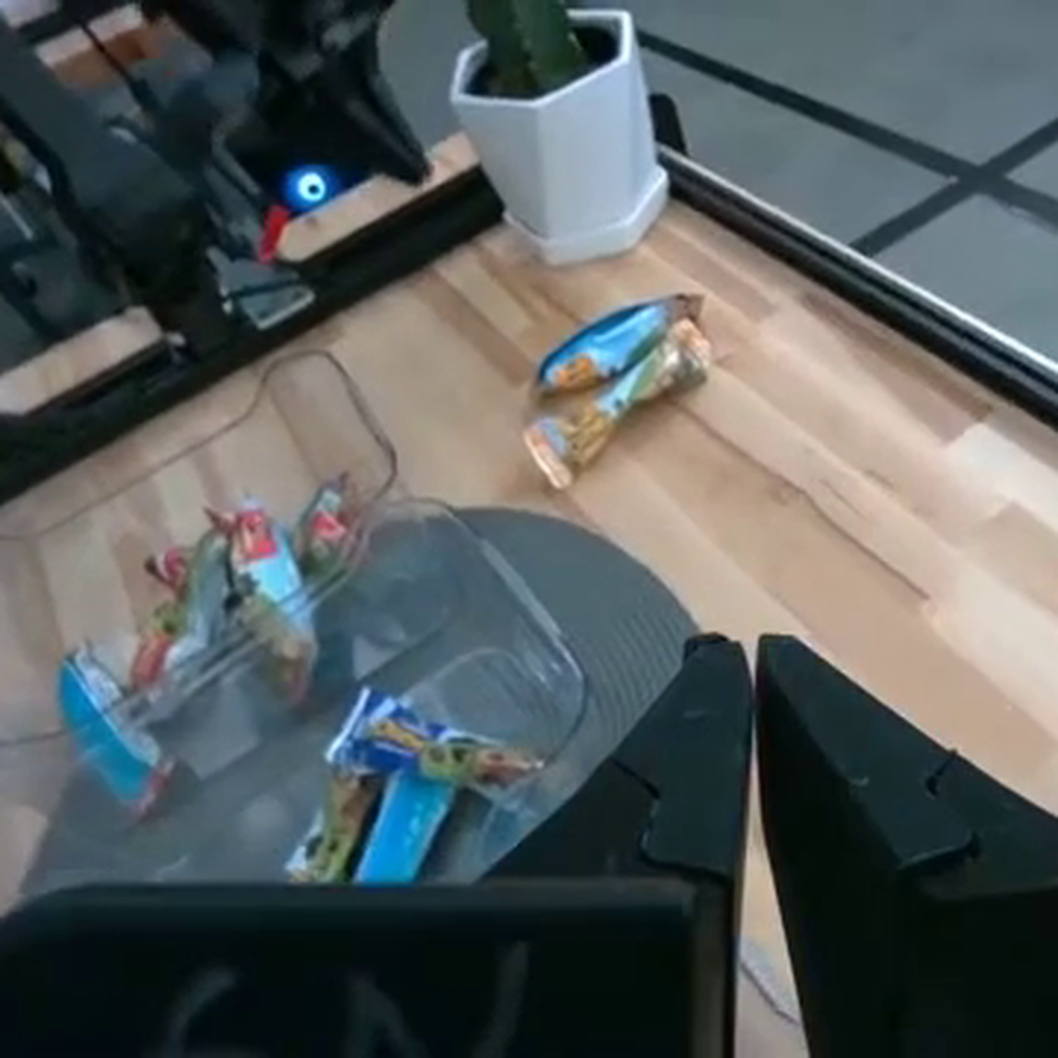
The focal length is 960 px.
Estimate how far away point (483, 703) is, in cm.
49.4
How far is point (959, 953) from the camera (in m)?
0.054
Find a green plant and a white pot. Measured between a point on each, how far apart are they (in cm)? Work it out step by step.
Green plant: at (536, 57), depth: about 64.5 cm
White pot: at (568, 145), depth: about 66.1 cm
Offset in the image plane: about 5.8 cm
Depth offset = 66.1 - 64.5 = 1.6 cm
Straight-line distance = sqrt(offset in the image plane^2 + depth offset^2) = sqrt(5.8^2 + 1.6^2) = 6.0 cm
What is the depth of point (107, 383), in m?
0.754
